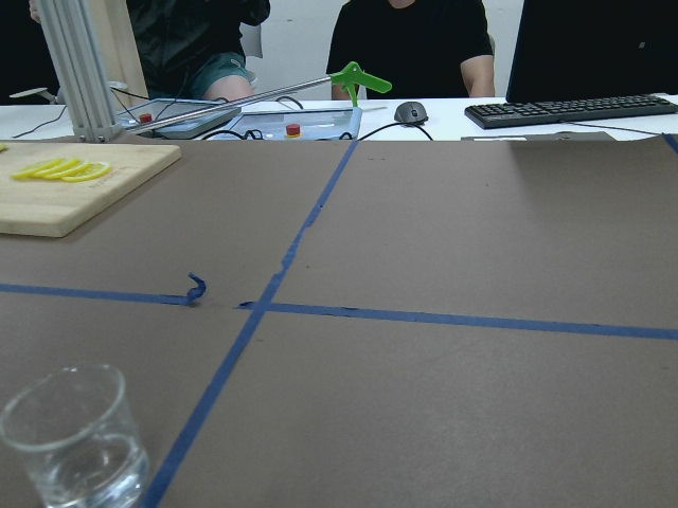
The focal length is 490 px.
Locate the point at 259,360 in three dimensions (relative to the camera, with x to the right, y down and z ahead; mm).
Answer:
(-53, 70, 317)

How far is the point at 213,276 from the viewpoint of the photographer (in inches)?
16.00

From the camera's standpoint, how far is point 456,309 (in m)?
0.35

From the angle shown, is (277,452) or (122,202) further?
(122,202)

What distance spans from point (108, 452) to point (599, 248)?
0.39 meters

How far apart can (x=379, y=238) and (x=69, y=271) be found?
0.28 m

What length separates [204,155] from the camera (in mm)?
685

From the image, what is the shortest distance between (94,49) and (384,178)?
1.526 ft

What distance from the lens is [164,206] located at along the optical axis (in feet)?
1.76

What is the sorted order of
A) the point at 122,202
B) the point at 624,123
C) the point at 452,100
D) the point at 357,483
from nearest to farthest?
the point at 357,483, the point at 122,202, the point at 624,123, the point at 452,100

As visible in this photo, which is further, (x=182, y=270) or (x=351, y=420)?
(x=182, y=270)

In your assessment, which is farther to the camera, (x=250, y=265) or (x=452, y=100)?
(x=452, y=100)

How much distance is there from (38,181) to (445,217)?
18.60 inches

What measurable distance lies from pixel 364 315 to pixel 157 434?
153 mm

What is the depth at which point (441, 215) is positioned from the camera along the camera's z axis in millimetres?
481

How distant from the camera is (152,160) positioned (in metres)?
0.62

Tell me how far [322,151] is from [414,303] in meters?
0.36

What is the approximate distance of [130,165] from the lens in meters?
0.61

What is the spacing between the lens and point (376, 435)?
26.1 centimetres

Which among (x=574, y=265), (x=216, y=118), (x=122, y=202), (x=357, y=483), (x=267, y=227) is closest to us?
(x=357, y=483)

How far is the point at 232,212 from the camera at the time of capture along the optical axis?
1.692 feet

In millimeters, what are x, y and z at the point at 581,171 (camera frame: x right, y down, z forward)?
(273, -91, 555)

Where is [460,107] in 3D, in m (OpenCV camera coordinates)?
(0.300, -0.363, 1.224)
